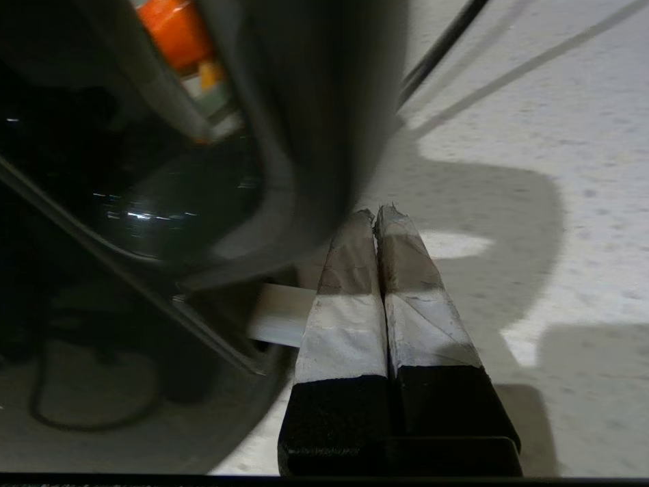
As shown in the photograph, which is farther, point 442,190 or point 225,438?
point 442,190

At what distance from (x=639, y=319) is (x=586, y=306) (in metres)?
0.018

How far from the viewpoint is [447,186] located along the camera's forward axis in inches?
8.47

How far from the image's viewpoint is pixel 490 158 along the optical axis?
0.719 ft

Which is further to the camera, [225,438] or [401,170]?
[401,170]

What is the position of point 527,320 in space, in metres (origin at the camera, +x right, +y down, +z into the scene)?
(0.078, 0.030, 0.169)

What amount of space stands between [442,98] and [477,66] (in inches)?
1.33

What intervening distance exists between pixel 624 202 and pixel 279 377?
0.533 feet

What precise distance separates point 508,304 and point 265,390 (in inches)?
3.91

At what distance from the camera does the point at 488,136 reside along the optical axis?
228 mm

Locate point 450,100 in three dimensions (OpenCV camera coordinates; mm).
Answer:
(71, -81, 250)

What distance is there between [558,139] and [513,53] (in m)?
0.075

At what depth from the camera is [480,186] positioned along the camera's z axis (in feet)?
0.691

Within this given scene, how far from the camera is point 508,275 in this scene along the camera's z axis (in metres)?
0.181

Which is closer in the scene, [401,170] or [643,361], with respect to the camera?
[643,361]

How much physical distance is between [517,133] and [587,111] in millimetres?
37

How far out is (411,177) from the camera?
0.735 feet

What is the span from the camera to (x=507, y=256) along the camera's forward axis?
186 mm

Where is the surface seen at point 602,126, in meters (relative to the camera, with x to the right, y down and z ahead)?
(0.137, -0.058, 0.214)

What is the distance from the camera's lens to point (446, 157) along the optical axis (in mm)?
226

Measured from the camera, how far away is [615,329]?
0.522 feet
